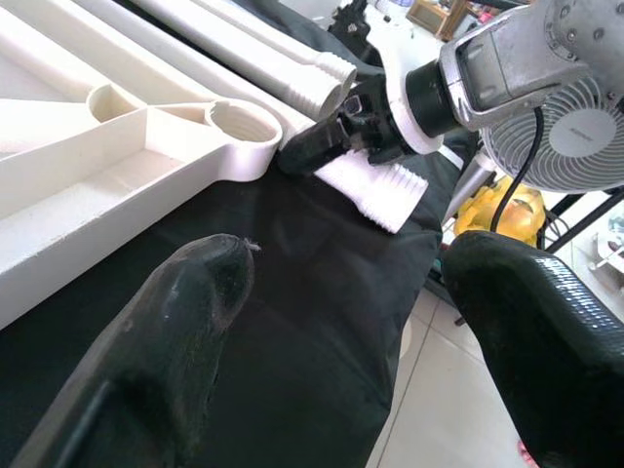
distance camera to point (116, 74) = 289 millimeters.
true distance point (364, 354) to point (195, 91) = 218 millimeters.
depth to point (508, 28) = 207 millimeters.
